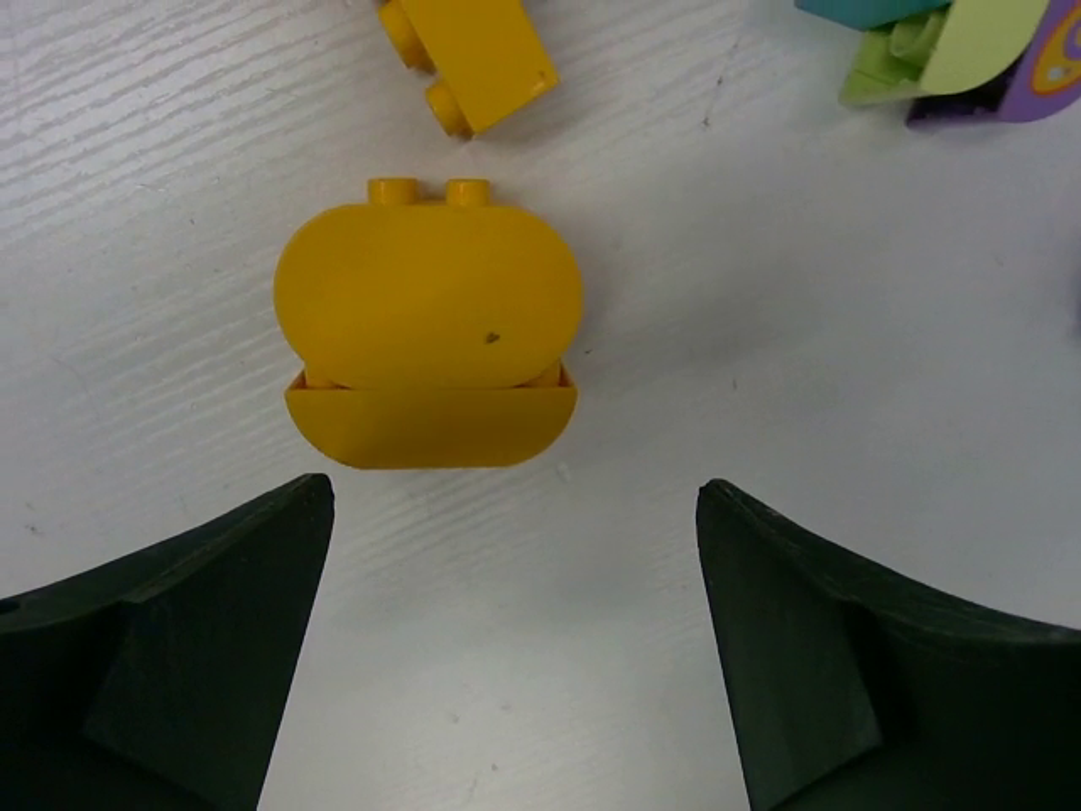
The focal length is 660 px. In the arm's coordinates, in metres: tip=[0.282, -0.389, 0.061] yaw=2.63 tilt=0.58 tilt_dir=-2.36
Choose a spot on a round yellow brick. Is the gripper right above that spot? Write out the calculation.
Round yellow brick: at (431, 347)
Going straight down, the gripper lands at: (505, 478)
Gap right in the image ≈ -0.016 m
Gap up in the image ≈ 0.032 m
Image right, in the arm's axes = (cos(yaw), sin(yaw)) = (cos(2.63), sin(2.63)) = (-0.872, 0.490)
Image up, in the arm's axes = (-sin(yaw), cos(yaw)) = (-0.490, -0.872)
Move = gap right × image right + gap up × image up = -0.016 × (-0.872, 0.490) + 0.032 × (-0.490, -0.872) = (-0.002, -0.036) m
Target = tip + move = (0.282, -0.389) + (-0.002, -0.036) = (0.280, -0.425) m
Distance to move = √((-0.002)² + (-0.036)²) = 0.036 m
Lined up (within 0.02 m)? 0.036 ≥ 0.02, so no
